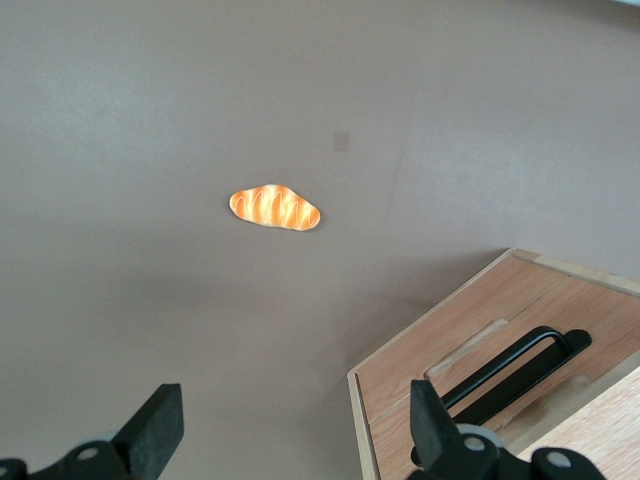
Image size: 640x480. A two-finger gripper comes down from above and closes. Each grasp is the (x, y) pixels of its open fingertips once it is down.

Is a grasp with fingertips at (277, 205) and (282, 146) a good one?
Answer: No

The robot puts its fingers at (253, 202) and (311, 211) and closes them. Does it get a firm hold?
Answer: No

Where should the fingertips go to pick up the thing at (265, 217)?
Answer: [[274, 234], [280, 178]]

